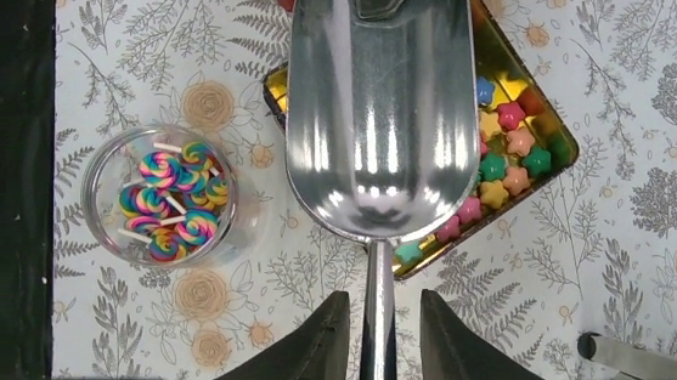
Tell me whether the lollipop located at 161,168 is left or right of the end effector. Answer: Left.
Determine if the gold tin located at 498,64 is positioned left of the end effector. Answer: No.
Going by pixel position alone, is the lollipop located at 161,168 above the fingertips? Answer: Yes.
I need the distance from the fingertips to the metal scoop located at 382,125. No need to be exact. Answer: 54 mm.
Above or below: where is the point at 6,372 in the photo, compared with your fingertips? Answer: Below.
